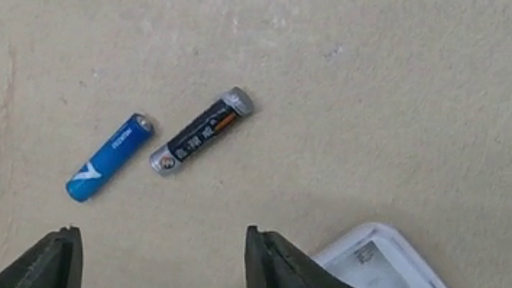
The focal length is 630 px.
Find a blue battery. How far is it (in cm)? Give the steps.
Pixel: (123, 142)
Edge pixels: (71, 197), (148, 118)
Span in pixels = sqrt((148 - 71)^2 + (197 - 118)^2) = 110 px
Real span ≈ 4.4 cm
Distance from the camera = focal length * real span / span in pixels = 630 * 4.4 / 110 = 25.2 cm
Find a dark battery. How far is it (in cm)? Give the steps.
Pixel: (230, 109)
Edge pixels: (154, 167), (247, 95)
Span in pixels = sqrt((247 - 154)^2 + (167 - 95)^2) = 118 px
Real span ≈ 4.2 cm
Distance from the camera = focal length * real span / span in pixels = 630 * 4.2 / 118 = 22.4 cm
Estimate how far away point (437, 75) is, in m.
0.192
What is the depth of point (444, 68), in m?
0.190
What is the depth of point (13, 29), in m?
0.257
